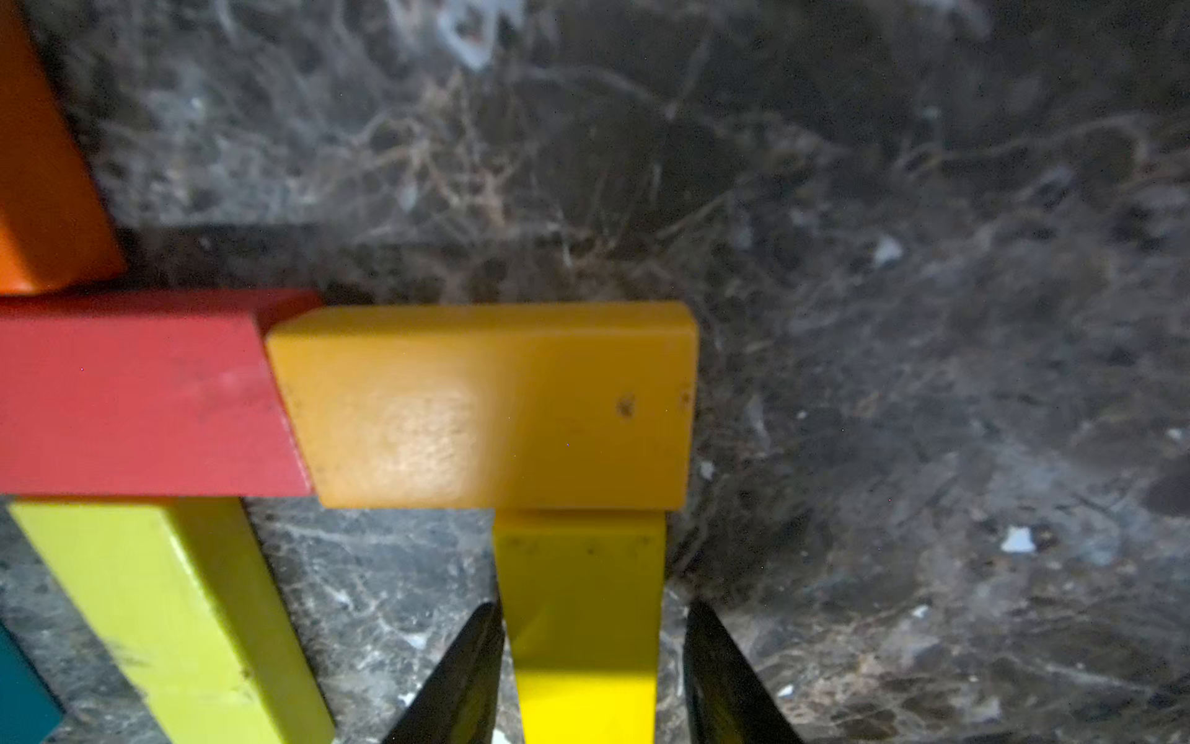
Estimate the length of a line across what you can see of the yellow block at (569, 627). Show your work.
Actual size ≈ 2.9 cm
Endpoints: (507, 627), (659, 627)
Size in pixels = 659 - 507 = 152 px
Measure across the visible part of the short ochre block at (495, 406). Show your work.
Actual size ≈ 6.2 cm
Endpoints: (286, 406), (693, 406)
Size in pixels = 693 - 286 = 407 px
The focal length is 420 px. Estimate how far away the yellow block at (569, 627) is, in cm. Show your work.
Distance = focal length * actual size / size in pixels = 420 * 2.9 / 152 = 8.0 cm
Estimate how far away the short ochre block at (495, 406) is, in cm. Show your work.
Distance = focal length * actual size / size in pixels = 420 * 6.2 / 407 = 6.4 cm
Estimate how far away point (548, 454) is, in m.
0.066
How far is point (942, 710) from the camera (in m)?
0.107
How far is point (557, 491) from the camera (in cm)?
6.9
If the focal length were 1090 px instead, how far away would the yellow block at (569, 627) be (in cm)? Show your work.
Distance = focal length * actual size / size in pixels = 1090 * 2.9 / 152 = 20.8 cm
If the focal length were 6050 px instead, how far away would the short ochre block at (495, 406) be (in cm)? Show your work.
Distance = focal length * actual size / size in pixels = 6050 * 6.2 / 407 = 92.2 cm
